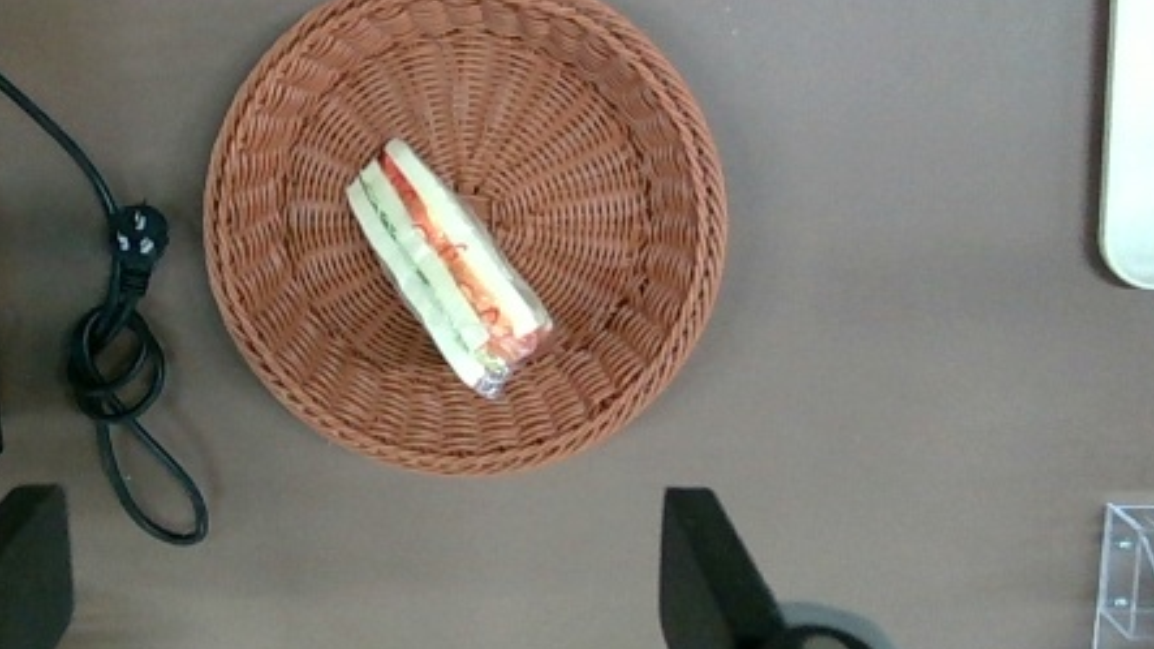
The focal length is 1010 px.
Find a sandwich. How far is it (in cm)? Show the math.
Location: (449, 269)
Endpoints: (406, 298), (486, 235)
Size in pixels = √((486 − 406)² + (298 − 235)²) = 102 px
Real size ≈ 5.5 cm
Distance = focal length × real size ÷ size in pixels = 1010 × 5.5 ÷ 102 = 54.5 cm
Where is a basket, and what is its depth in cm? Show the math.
Location: (626, 139)
Endpoints: (204, 220), (725, 220)
Size in pixels = 725 − 204 = 521 px
Real size ≈ 29.1 cm
Distance = focal length × real size ÷ size in pixels = 1010 × 29.1 ÷ 521 = 56.4 cm
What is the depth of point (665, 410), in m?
0.641
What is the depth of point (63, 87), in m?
0.615
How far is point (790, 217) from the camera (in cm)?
61.6
